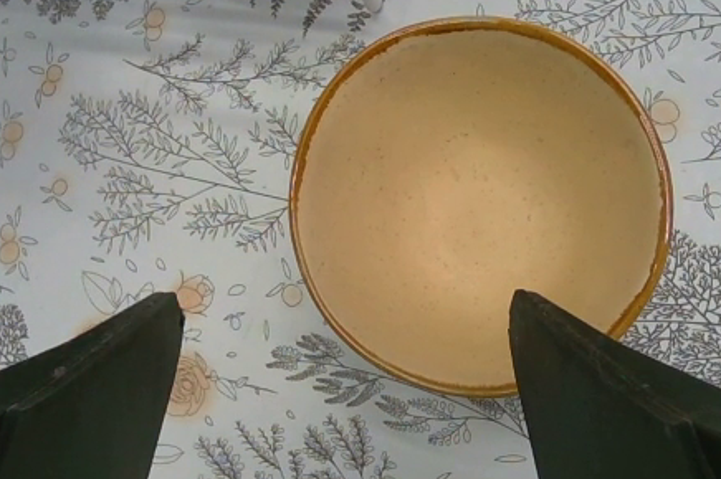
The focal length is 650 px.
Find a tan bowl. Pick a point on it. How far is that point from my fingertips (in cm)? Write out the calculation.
Where the fingertips would meet: at (343, 307), depth ≈ 14.9 cm
Tan bowl: at (478, 162), depth ≈ 22.3 cm
Forward = object depth - fingertip depth = 22.3 - 14.9 = 7.4 cm
Right of the fingertips ≈ 4.6 cm
Down from the fingertips ≈ -4.0 cm
Straight-line distance = sqrt(forward^2 + right^2 + down^2) = sqrt(7.4^2 + 4.6^2 + (-4.0)^2) = 9.6 cm
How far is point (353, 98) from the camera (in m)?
0.207
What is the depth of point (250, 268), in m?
0.278
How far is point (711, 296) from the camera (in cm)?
22.6
